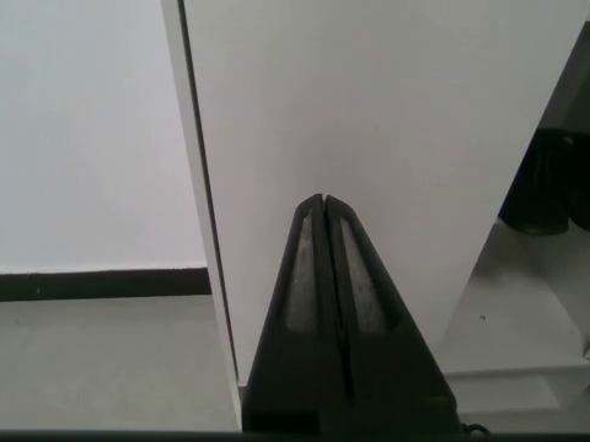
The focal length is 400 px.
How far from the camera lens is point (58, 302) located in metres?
0.742

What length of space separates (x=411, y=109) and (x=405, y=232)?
110 mm

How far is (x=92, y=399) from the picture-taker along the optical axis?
24.18 inches

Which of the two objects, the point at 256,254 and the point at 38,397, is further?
the point at 38,397

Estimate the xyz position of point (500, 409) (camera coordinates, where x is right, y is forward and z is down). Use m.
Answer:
(0.318, 0.621, 0.292)

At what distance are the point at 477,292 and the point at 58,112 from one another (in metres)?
0.647

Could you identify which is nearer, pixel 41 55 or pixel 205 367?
pixel 41 55

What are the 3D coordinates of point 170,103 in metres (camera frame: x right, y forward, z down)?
(-0.166, 0.533, -0.155)

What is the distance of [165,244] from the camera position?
2.262 feet

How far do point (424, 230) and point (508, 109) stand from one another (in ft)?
0.364

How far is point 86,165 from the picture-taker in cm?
58.6

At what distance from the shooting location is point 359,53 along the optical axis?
0.791 ft

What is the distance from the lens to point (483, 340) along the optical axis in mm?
550

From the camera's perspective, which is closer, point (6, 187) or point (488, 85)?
point (488, 85)

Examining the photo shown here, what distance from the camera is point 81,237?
67.0 cm

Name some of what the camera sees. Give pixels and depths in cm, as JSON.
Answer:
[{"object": "black slippers", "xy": [569, 184], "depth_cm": 44.9}]

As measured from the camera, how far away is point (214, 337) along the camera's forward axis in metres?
0.688

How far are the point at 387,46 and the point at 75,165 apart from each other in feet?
1.676
